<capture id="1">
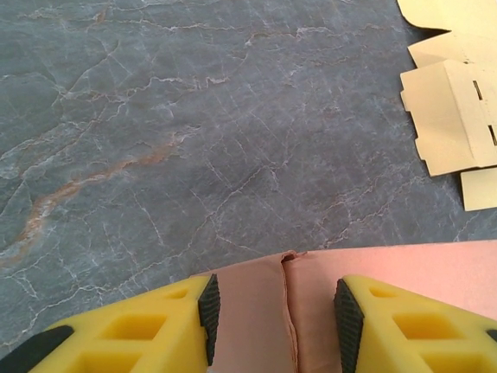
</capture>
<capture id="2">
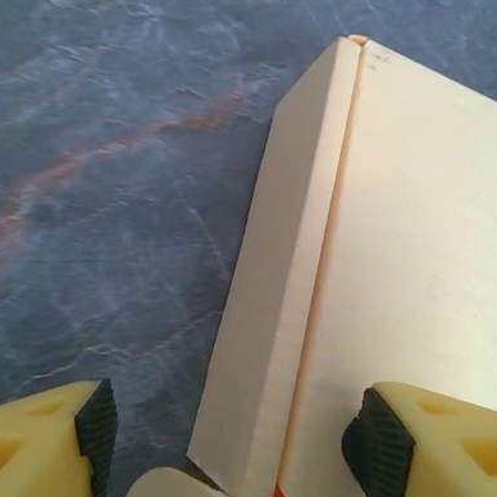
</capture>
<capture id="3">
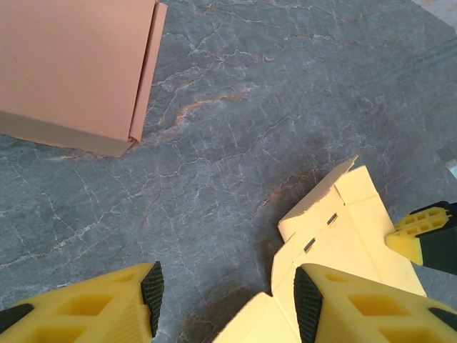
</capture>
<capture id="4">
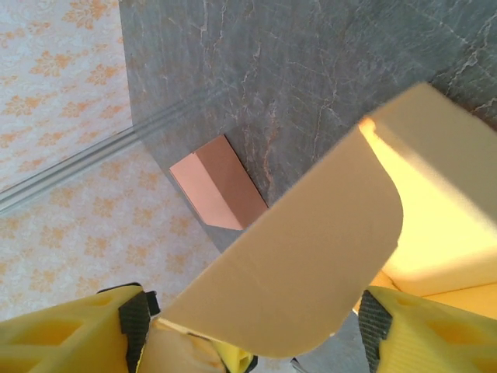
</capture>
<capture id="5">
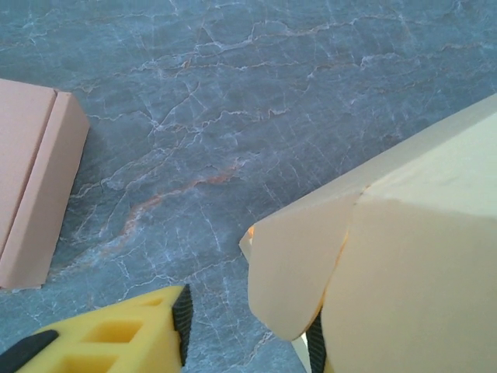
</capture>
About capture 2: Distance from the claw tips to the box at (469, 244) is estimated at 0.065 m.
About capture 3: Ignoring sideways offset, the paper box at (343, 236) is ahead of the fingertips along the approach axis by 0.182 m.
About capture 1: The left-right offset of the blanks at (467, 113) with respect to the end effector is 0.167 m right.
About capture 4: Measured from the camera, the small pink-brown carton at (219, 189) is 0.326 m away.
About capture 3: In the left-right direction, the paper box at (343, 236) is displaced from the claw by 0.128 m right.
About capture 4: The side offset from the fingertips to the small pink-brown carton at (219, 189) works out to 0.035 m left.
